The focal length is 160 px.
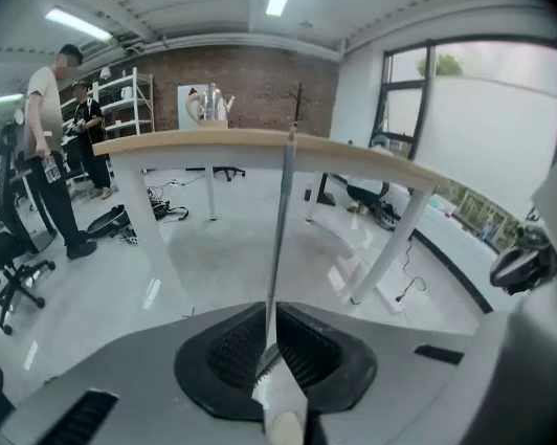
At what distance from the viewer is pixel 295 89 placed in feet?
7.75

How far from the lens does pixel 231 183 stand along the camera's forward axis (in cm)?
181.6

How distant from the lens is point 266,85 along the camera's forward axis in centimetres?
225.9

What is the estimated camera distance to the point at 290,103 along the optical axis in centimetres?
246.1

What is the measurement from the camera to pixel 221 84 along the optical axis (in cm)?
209.7

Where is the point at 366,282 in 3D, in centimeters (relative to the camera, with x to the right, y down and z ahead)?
(40.1, 26.4, 64.2)

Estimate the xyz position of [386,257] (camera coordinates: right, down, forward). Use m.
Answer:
(0.426, 0.131, 0.553)

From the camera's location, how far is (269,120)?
254.1 centimetres

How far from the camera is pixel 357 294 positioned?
2.262 feet

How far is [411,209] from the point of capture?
0.46 meters

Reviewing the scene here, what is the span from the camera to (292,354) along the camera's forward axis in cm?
8.3
